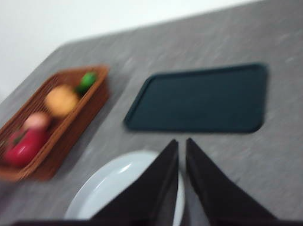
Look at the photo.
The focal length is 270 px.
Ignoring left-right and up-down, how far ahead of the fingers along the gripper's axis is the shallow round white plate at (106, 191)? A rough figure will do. 22 centimeters
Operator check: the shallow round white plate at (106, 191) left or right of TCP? left
